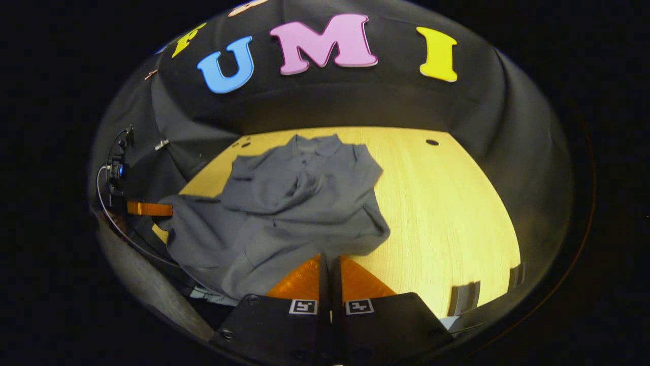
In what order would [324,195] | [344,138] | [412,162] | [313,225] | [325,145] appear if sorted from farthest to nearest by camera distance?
[344,138], [325,145], [412,162], [324,195], [313,225]

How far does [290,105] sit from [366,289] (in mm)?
729

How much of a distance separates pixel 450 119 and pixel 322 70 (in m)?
0.576

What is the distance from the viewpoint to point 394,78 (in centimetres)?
42.1

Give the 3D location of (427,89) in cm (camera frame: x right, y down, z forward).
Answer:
(38.4, -42.0, 41.5)

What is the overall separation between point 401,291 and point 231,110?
93.9cm

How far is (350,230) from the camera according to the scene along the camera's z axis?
24.8cm

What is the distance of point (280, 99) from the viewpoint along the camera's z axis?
58.3 centimetres

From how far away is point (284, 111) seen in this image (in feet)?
2.104

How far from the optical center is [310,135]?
66.0cm

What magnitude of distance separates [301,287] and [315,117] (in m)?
0.708

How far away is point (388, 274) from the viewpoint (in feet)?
0.647

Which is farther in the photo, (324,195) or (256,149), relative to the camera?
(256,149)

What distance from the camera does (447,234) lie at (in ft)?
0.732

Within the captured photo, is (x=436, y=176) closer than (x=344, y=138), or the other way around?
(x=436, y=176)

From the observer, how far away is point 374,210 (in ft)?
0.911

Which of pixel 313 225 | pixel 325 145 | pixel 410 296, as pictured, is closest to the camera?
pixel 410 296

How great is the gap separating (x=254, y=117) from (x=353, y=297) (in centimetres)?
84.1

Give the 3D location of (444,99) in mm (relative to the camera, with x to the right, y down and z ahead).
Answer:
(469, -396, 425)

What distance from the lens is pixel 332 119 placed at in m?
0.653

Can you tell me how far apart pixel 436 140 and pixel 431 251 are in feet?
1.710

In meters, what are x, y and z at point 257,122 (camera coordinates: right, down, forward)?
(-0.342, -0.368, 0.710)

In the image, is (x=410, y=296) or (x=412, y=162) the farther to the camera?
(x=412, y=162)
